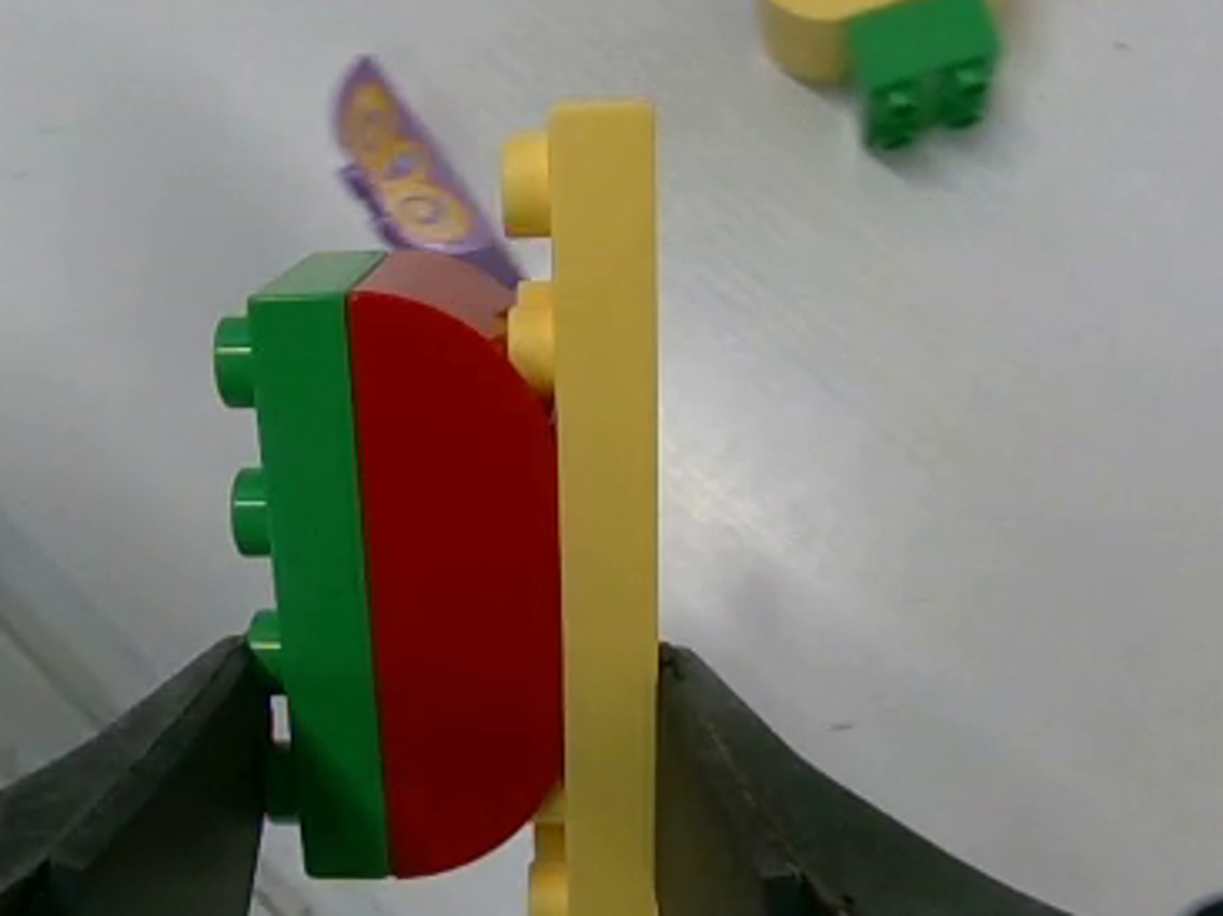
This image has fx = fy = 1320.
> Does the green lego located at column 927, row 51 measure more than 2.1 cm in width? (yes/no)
yes
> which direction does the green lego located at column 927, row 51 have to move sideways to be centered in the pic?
left
